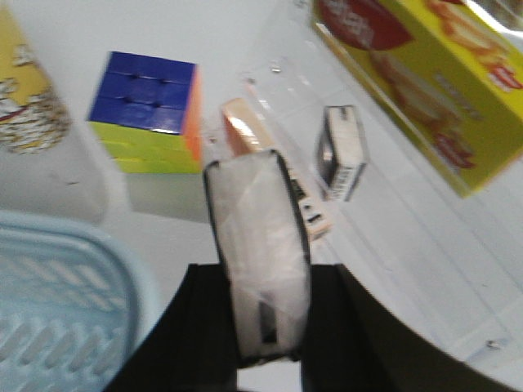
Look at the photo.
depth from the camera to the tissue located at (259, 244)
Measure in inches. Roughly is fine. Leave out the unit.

4

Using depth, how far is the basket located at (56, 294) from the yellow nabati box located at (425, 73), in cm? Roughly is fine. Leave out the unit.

32

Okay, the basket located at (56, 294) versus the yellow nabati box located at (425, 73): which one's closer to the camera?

yellow nabati box

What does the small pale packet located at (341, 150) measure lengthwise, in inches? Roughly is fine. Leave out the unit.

3

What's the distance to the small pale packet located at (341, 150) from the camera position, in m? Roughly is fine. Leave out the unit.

0.31

